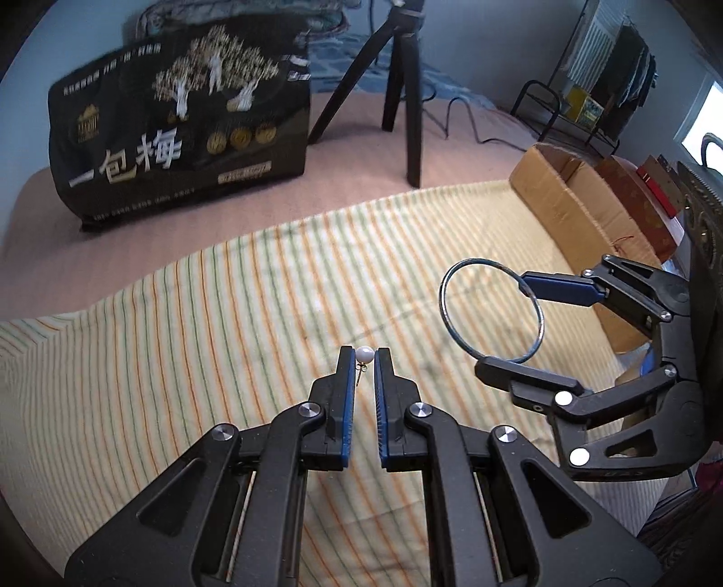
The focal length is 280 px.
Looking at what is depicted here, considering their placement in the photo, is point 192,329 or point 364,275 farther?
point 364,275

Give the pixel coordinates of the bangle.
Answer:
[457, 271]

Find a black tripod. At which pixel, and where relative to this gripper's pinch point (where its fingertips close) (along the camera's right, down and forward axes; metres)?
(412, 98), offset (0.046, -0.205, 0.080)

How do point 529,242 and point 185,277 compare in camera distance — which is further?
point 529,242

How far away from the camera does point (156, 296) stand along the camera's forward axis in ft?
0.494

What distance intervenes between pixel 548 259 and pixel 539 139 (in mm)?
1760

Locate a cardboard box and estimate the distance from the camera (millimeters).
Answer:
(570, 203), 217 millimeters

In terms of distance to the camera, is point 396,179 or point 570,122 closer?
point 396,179

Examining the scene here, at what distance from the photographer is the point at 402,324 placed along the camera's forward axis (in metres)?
0.176

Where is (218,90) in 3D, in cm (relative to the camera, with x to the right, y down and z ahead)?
(-10.7, -14.6, 15.1)

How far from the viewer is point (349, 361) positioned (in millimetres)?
107

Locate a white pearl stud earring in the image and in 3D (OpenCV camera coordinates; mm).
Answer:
(364, 355), at (1, 30, 117)

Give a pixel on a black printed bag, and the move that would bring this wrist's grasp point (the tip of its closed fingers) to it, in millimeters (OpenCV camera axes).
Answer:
(181,122), offset (-135, -157, 20)

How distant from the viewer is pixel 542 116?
1661mm

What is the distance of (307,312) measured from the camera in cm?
16.9

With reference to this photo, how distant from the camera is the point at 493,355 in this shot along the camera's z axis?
17.5cm

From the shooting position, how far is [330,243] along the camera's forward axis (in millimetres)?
199

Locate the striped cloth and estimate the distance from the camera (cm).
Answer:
(226, 339), 15.0 cm

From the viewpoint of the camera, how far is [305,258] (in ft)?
0.620

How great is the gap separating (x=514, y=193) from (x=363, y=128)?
8.06 inches

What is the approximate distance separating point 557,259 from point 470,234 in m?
0.112

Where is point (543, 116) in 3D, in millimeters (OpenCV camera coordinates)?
(1534, -1423, 1661)

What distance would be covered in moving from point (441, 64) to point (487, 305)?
1.809 metres
